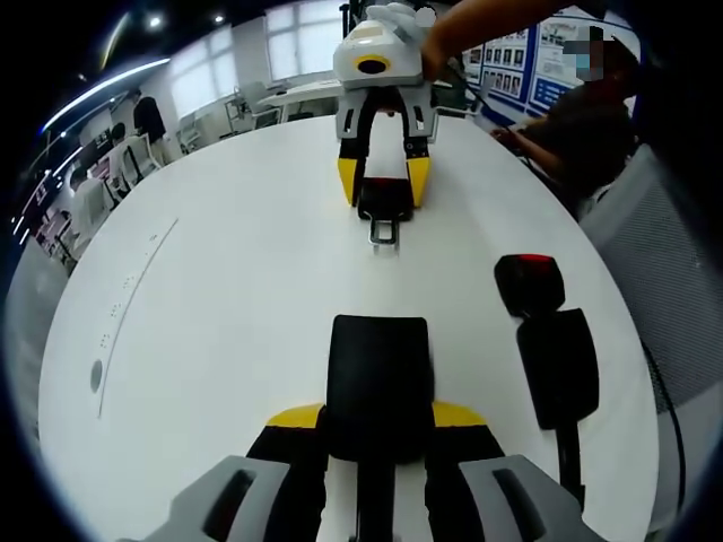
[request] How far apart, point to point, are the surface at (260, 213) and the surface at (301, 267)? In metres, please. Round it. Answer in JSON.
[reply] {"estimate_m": 0.11}
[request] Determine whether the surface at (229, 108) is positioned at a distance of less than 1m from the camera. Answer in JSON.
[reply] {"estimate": false}
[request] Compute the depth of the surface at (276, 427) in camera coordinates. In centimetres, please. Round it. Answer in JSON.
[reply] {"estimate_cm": 8}
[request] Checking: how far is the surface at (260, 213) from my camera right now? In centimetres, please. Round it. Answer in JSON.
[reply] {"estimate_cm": 24}
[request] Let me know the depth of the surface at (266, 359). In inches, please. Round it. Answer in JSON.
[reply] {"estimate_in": 6}
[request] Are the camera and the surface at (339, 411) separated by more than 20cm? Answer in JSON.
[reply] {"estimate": false}
